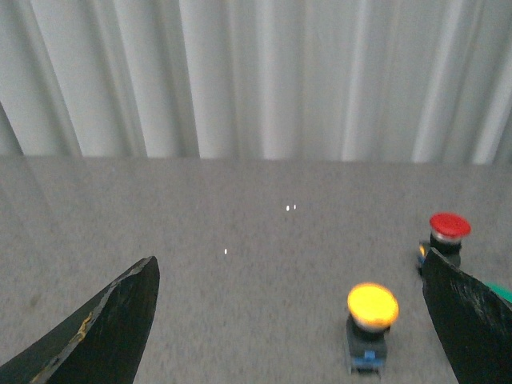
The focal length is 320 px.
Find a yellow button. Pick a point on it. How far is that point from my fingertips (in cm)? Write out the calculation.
Where the fingertips would meet: at (288, 254), depth ~ 10.2 cm
Yellow button: at (371, 321), depth ~ 24.0 cm
Ahead = object depth - fingertip depth = 24.0 - 10.2 = 13.8 cm
Right of the fingertips ~ 7.7 cm
Down from the fingertips ~ 7.6 cm
Straight-line distance = sqrt(ahead**2 + right**2 + down**2) = sqrt(13.8**2 + 7.7**2 + 7.6**2) = 17.5 cm
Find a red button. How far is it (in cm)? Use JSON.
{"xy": [449, 233], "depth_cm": 31.8}
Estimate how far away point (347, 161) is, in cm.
65.9
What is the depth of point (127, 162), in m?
0.724
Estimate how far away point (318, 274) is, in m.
0.381
